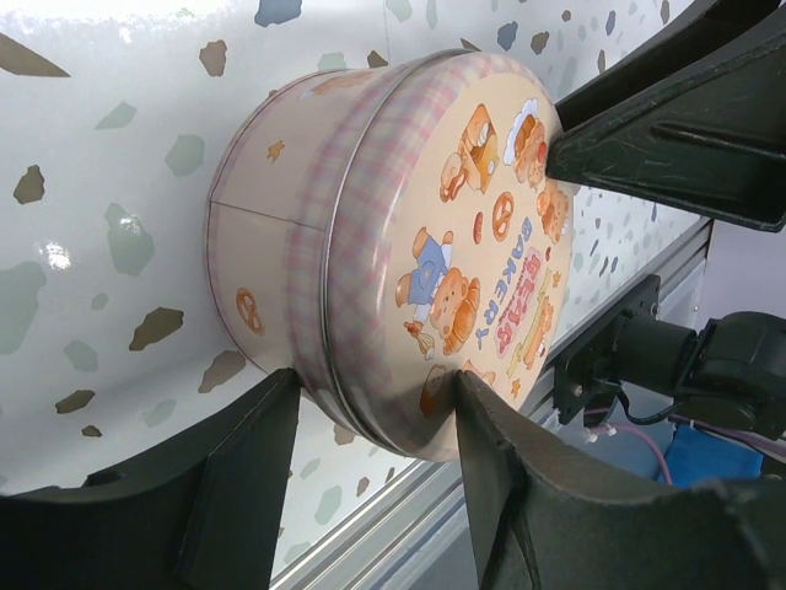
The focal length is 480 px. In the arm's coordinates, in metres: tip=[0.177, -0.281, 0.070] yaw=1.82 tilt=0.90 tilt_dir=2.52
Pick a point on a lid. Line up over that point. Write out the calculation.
Lid: pixel (451, 232)
Spot straight below the gripper: (374, 378)
Error right in the picture: about 0.015 m
Error up in the picture: about 0.046 m
Picture right, in the arm's axes = (cos(yaw), sin(yaw)) = (cos(1.82), sin(1.82)) = (-0.247, 0.969)
Picture up, in the arm's axes = (-sin(yaw), cos(yaw)) = (-0.969, -0.247)
Move = error right * picture right + error up * picture up = 0.015 * (-0.247, 0.969) + 0.046 * (-0.969, -0.247) = (-0.048, 0.003) m
Target = tip + move = (0.177, -0.281) + (-0.048, 0.003) = (0.129, -0.278) m
Distance to move = sqrt((-0.048)^2 + 0.003^2) = 0.048 m
Lined up before the move (within 0.02 m)? 0.048 >= 0.02, so no
